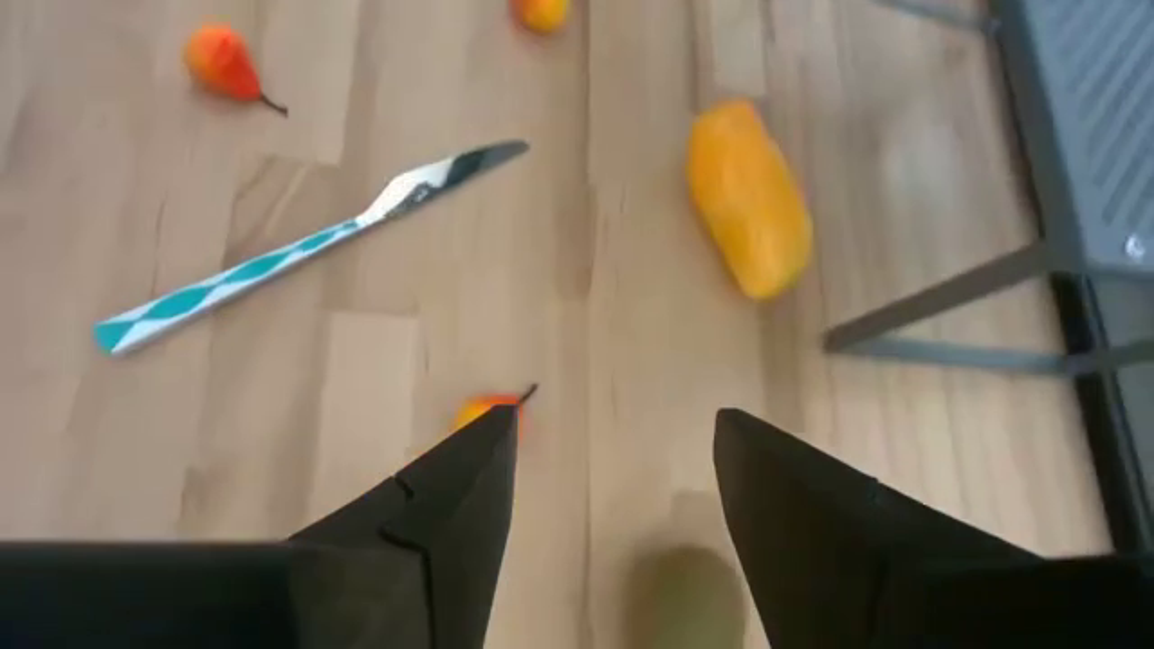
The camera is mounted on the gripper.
A gripper closing on the oblong yellow-orange fruit at column 743, row 186 needs an opening of about 5.5 centimetres.
The length of the oblong yellow-orange fruit at column 743, row 186 is about 11.1 centimetres.
The oblong yellow-orange fruit at column 743, row 186 lies at a distance from the knife at column 134, row 327 of about 30.7 centimetres.
Of the knife and the oblong yellow-orange fruit at column 743, row 186, the more remote from the camera is the oblong yellow-orange fruit.
